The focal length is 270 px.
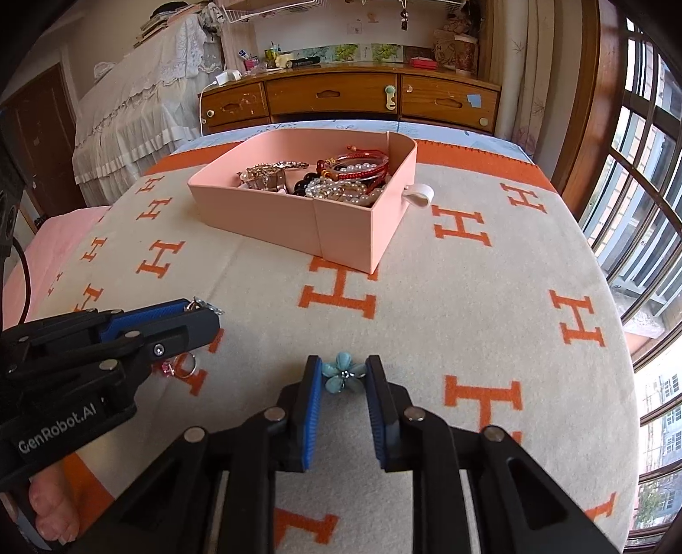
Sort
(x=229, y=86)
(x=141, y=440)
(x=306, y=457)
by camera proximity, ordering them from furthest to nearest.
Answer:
(x=229, y=86) > (x=141, y=440) > (x=306, y=457)

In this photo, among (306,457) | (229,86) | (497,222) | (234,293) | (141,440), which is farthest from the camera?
(229,86)

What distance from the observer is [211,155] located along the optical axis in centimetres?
35.4

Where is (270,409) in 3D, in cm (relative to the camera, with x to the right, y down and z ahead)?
(-2.3, 4.3, 7.6)

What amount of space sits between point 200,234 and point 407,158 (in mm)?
184

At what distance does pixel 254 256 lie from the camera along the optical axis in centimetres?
18.8

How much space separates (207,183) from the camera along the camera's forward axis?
21.6cm

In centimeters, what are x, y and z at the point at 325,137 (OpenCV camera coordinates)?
(-1.6, -14.3, 24.3)

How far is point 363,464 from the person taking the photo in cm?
9.6

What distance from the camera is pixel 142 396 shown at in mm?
118

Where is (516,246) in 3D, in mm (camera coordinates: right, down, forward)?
(139, -26, 177)

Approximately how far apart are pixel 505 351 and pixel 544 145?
0.856 metres

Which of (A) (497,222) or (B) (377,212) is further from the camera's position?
(A) (497,222)

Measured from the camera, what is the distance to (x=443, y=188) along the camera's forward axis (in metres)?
0.232

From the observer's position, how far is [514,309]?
0.141 m

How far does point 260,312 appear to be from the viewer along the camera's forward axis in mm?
154

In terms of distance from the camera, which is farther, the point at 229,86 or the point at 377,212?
the point at 229,86

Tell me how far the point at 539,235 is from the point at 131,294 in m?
0.360

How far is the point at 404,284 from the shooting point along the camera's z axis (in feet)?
0.526

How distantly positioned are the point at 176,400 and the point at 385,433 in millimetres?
121

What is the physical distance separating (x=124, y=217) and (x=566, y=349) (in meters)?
0.493

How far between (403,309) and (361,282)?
3.2 cm
